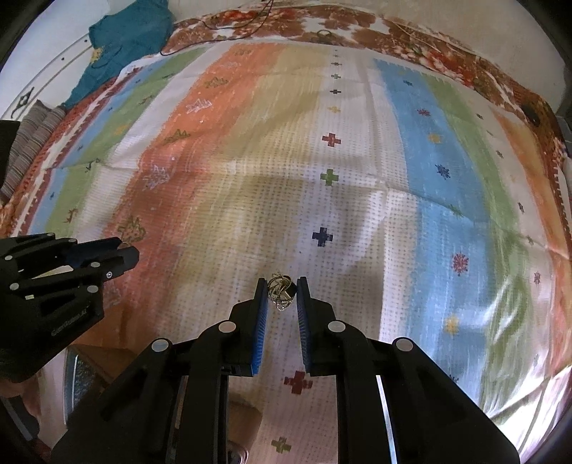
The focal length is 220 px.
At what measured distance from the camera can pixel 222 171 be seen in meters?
0.209

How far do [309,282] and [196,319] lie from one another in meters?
0.095

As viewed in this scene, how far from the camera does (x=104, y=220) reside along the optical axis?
19.2 cm

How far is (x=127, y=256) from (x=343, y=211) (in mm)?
179

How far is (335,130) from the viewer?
0.225m

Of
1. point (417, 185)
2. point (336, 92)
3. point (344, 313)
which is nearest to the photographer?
point (344, 313)

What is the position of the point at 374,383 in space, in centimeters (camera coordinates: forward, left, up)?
(5.0, -2.6, -4.4)

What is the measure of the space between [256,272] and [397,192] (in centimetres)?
14.4

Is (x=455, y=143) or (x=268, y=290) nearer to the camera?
(x=268, y=290)

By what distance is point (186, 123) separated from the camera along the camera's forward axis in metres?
0.248

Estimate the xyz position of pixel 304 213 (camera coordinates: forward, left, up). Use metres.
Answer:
(0.185, -0.016, 0.017)

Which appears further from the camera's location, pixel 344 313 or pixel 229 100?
pixel 229 100

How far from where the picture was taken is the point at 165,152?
0.748 feet

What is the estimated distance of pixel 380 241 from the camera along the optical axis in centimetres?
17.1

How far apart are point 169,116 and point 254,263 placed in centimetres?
26.0

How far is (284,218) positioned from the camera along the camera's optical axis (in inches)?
7.29

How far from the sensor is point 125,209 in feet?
0.650

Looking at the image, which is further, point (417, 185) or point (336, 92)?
point (336, 92)

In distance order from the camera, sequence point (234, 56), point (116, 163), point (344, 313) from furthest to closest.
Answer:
point (234, 56) → point (116, 163) → point (344, 313)

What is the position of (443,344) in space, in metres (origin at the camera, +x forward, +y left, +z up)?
(0.135, -0.137, -0.096)

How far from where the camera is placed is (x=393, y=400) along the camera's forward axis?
51 millimetres

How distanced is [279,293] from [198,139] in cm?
21.0

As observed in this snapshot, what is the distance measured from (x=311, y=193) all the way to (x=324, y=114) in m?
0.122
